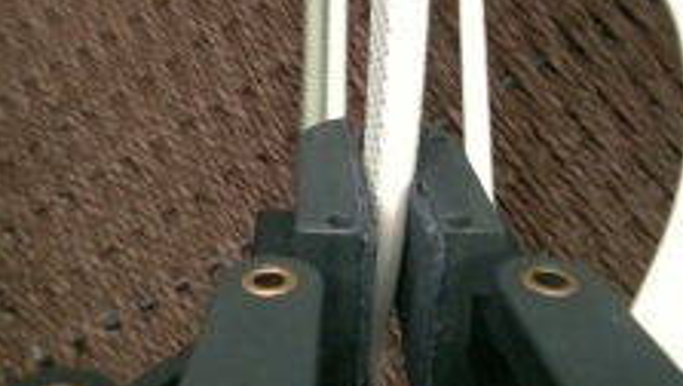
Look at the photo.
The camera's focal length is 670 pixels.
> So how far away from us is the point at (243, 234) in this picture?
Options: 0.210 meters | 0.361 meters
0.210 meters
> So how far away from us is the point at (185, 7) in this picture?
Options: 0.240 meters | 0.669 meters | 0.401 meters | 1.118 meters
0.240 meters
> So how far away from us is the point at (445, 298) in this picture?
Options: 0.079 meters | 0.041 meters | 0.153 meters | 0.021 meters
0.079 meters
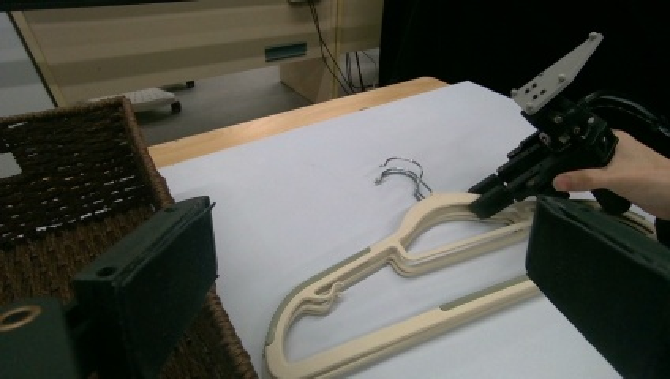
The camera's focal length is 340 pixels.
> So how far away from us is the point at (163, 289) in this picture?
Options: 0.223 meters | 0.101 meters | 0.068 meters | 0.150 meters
0.068 meters
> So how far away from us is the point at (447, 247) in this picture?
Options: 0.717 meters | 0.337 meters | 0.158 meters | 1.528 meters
0.337 meters
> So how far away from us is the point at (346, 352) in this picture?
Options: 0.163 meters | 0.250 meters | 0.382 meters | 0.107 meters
0.250 meters
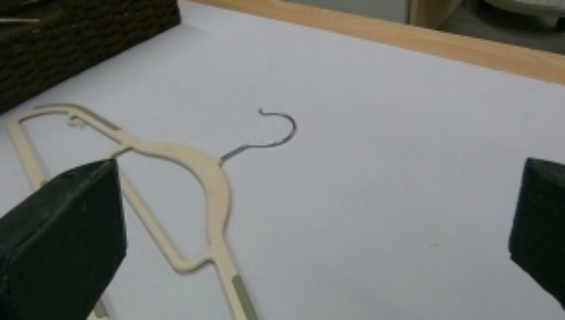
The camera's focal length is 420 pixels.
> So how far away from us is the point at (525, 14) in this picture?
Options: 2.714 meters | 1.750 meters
1.750 meters
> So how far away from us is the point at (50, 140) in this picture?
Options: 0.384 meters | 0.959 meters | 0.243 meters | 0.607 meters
0.384 meters
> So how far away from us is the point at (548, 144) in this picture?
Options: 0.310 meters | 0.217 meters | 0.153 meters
0.310 meters
